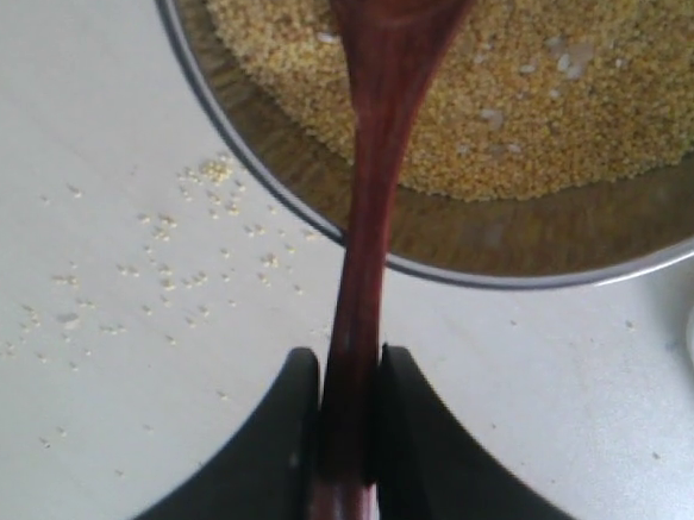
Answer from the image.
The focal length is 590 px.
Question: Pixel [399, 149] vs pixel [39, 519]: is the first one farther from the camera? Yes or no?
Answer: No.

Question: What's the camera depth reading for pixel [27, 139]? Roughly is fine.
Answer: Somewhere near 7 inches.

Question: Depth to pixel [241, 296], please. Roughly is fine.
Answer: 8 inches.

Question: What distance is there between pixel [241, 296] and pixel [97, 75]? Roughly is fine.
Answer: About 3 inches apart.

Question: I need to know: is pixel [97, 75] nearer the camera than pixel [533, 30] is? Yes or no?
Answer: No.

